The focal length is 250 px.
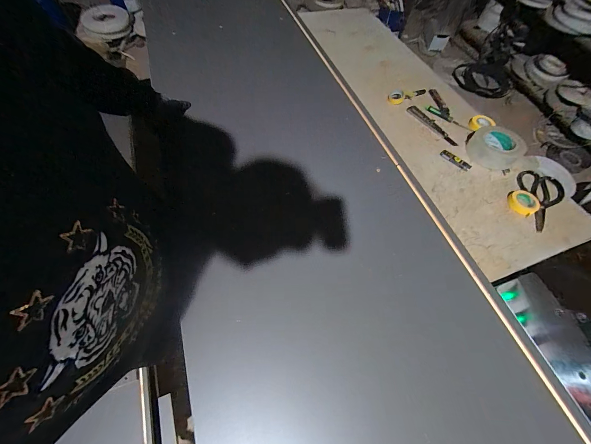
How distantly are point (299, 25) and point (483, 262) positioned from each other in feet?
3.099

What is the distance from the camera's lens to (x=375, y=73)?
984 mm

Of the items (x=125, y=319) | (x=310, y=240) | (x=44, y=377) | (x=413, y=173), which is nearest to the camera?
(x=44, y=377)

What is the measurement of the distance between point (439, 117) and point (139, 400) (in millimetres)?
1406

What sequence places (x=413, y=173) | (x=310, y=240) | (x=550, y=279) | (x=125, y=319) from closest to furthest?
(x=125, y=319) < (x=310, y=240) < (x=413, y=173) < (x=550, y=279)

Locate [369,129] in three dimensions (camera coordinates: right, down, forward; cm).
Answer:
(19.6, -24.4, 66.0)

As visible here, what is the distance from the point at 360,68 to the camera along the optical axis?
103.0cm

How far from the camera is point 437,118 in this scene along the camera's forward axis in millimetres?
763

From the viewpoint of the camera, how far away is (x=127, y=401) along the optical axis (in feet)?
2.958

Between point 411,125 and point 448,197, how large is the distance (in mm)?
262

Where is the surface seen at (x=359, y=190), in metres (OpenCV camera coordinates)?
(0.169, -0.084, 0.664)

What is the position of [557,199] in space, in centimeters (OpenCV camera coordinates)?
(65.6, -5.7, 62.7)

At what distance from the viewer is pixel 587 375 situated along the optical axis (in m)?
0.633

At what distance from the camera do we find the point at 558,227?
0.581 meters

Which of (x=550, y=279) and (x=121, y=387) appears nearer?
(x=550, y=279)

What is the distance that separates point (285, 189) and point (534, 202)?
598mm

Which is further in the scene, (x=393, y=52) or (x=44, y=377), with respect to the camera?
(x=393, y=52)

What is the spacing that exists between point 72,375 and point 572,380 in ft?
3.423

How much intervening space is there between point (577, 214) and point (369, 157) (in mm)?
506

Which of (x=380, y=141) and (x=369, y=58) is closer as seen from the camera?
(x=380, y=141)

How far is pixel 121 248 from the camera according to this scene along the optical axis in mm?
269

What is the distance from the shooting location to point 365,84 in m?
1.010

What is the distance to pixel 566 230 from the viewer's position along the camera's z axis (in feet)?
1.894
